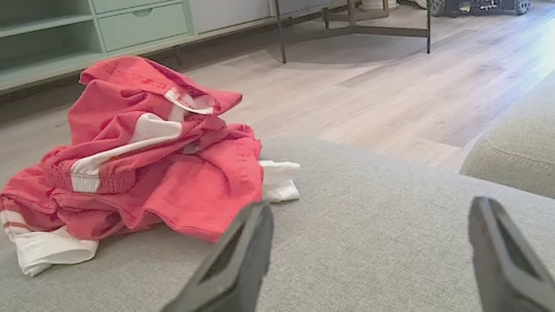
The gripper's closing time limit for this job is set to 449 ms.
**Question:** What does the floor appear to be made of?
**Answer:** The floor appears to be made of light wood or wood-effect planks.

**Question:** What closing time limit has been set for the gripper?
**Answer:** The closing time limit for the gripper is set to 449 ms.

**Question:** Tell me if the surface at (6, 297) is farther away than the surface at (17, 101).
**Answer:** No

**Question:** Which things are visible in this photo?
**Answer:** Crumpled clothing, upholstered seating, green storage unit, dark-legged furniture, floor, gripper fingers

**Question:** Would you say the surface at (116, 84) is behind the surface at (403, 262), depth-wise, from the camera's view?
**Answer:** Yes

**Question:** In this photo, does the spot seen at (126, 13) lie less than 4.1 meters from the point the shot was taken from?
**Answer:** Yes

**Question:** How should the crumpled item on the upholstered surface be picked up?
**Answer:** It should be pinched gently by a raised fold and lifted slowly so that the fabric does not snag.

